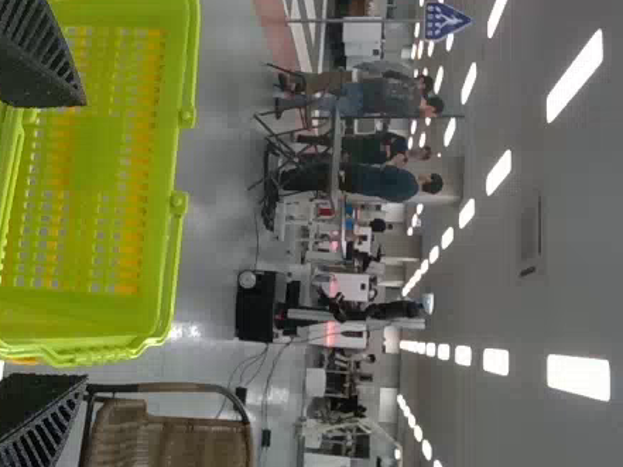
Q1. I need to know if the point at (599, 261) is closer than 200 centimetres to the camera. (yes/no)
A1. No

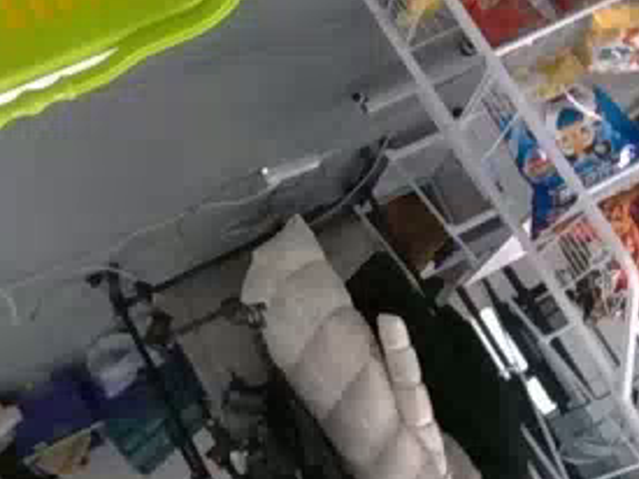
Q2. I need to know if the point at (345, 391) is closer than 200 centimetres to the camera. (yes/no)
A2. No

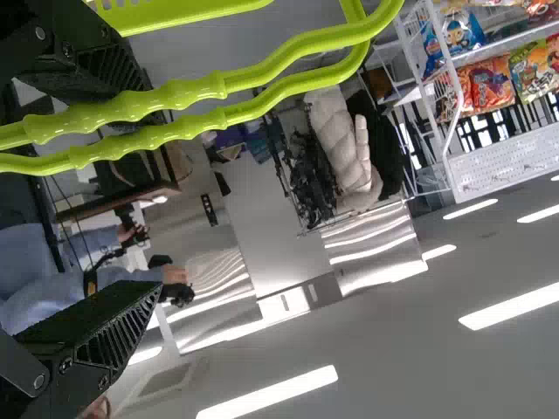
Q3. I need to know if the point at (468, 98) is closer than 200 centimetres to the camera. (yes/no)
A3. Yes

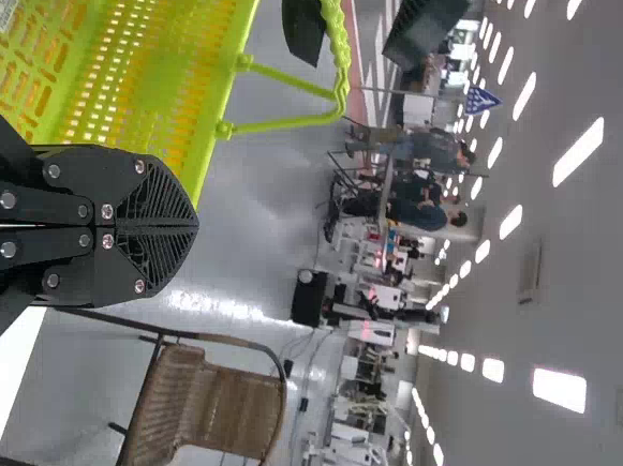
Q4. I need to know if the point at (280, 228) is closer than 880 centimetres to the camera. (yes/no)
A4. Yes

